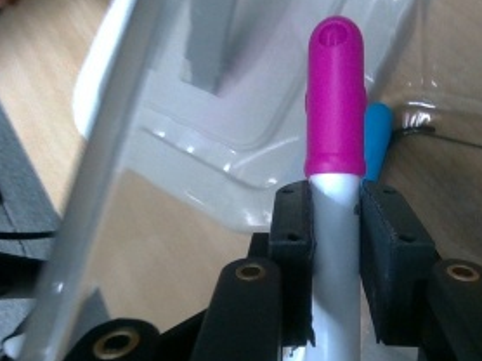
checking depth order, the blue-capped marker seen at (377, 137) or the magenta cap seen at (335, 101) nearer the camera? magenta cap
